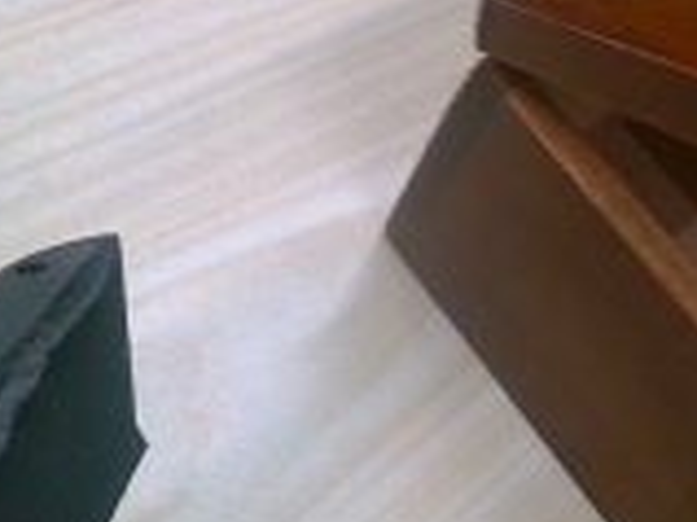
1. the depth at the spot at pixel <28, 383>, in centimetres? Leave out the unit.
7.5
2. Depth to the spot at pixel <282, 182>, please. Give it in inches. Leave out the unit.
7.3
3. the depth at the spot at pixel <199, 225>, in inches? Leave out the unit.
6.9
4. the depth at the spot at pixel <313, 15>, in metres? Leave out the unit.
0.205
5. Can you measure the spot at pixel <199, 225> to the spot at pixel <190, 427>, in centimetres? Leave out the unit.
3.8
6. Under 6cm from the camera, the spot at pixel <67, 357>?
Nope
